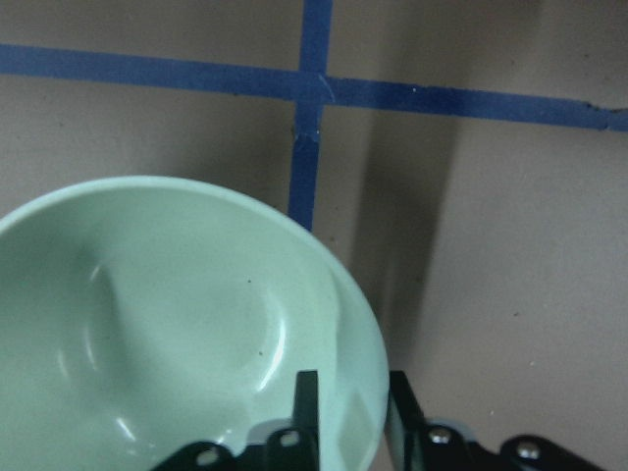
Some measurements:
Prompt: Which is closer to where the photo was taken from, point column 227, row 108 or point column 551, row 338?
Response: point column 227, row 108

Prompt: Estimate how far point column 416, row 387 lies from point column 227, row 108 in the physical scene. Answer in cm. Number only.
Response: 14.1

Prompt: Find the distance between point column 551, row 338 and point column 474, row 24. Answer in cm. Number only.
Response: 13.3

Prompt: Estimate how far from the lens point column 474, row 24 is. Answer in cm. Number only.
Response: 16.2

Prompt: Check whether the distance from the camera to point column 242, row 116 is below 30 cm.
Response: yes

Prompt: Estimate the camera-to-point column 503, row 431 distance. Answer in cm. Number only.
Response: 20.9

